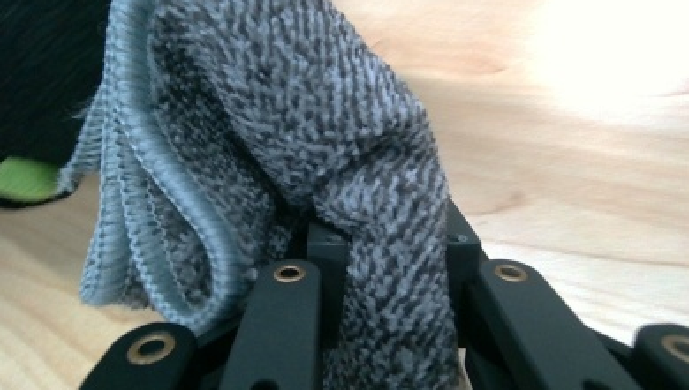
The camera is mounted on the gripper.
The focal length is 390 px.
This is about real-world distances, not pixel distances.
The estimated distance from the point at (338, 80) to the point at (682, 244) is 11.5 cm.
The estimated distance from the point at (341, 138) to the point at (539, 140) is 9.9 cm.
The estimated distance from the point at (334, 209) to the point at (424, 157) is 2.0 cm.
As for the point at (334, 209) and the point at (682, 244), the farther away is the point at (682, 244).
